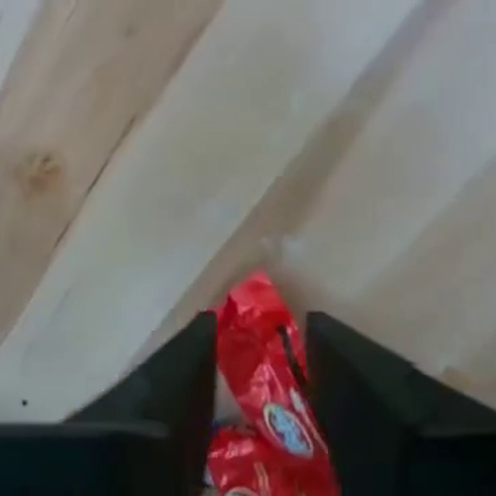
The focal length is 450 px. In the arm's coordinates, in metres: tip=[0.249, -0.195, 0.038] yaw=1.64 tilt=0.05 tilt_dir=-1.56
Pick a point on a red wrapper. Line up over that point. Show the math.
Red wrapper: at (255, 316)
Going straight down, the gripper lands at: (259, 261)
Offset right in the image ≈ -0.001 m
Offset up in the image ≈ -0.011 m
Image right, in the arm's axes = (cos(yaw), sin(yaw)) = (cos(1.64), sin(1.64)) = (-0.069, 0.998)
Image up, in the arm's axes = (-sin(yaw), cos(yaw)) = (-0.998, -0.069)
Move = offset right * image right + offset up * image up = -0.001 * (-0.069, 0.998) + (-0.011) * (-0.998, -0.069) = (0.011, 0.000) m
Goal = tip + move = (0.249, -0.195) + (0.011, 0.000) = (0.260, -0.195) m
Length of the move = sqrt(0.011^2 + 0.000^2) = 0.011 m
Lined up before the move (within 0.02 m)? 0.011 < 0.02, so yes
